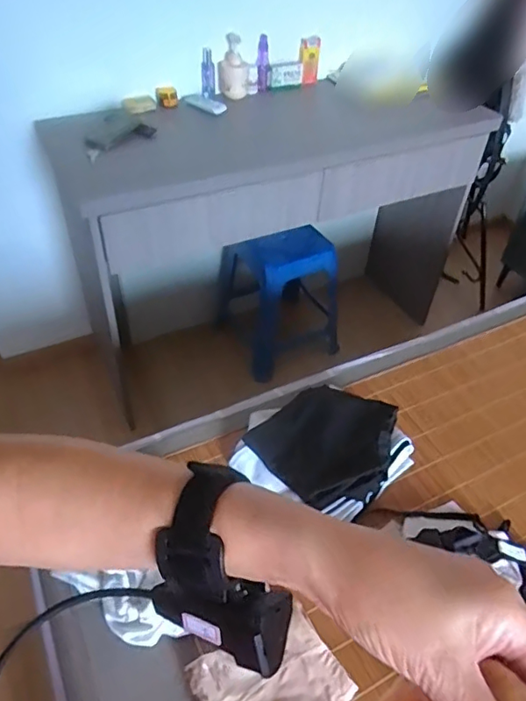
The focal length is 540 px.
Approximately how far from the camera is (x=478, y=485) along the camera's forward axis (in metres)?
0.955

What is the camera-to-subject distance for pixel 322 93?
1.621 m

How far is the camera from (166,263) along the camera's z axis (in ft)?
4.578

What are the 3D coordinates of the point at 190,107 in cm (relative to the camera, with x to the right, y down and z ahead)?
(-20.2, -67.9, 150.9)

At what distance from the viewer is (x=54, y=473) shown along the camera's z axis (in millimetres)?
292

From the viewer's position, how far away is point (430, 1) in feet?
5.954

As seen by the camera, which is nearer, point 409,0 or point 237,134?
point 237,134

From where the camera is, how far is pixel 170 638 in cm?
72.3

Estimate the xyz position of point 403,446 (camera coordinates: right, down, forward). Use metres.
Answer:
(0.242, 0.165, 0.931)

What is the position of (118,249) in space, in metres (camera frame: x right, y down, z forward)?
(-0.339, -0.238, 1.272)

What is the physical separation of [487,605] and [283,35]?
1.693 m

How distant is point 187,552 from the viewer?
0.854ft

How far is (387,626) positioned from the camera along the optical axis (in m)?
0.223

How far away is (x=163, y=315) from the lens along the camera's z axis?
6.443 ft

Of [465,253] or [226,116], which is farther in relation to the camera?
[465,253]

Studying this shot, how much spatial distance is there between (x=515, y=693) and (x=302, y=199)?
4.216 ft

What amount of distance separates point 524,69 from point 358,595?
2.104 metres

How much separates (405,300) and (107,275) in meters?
1.227

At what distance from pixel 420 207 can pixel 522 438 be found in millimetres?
955

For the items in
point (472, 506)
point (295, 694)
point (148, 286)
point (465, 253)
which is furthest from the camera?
point (465, 253)

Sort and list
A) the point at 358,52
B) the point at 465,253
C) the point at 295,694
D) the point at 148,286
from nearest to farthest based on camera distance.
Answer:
the point at 295,694 → the point at 148,286 → the point at 358,52 → the point at 465,253

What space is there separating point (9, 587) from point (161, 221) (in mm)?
972

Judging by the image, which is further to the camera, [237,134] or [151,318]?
[151,318]
